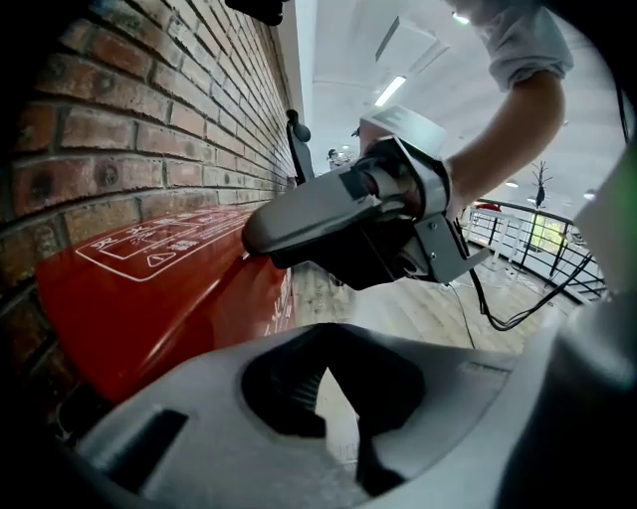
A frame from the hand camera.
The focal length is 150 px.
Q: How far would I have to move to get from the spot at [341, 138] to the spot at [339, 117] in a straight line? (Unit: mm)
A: 582 millimeters
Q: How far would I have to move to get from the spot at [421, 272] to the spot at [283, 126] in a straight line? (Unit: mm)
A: 1447 millimeters
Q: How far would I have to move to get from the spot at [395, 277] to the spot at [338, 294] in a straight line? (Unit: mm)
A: 808 millimeters
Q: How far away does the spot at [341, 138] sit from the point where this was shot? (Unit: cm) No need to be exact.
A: 353 centimeters
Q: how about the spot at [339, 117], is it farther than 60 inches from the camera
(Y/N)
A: Y
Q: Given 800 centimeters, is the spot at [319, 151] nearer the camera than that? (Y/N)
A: Y
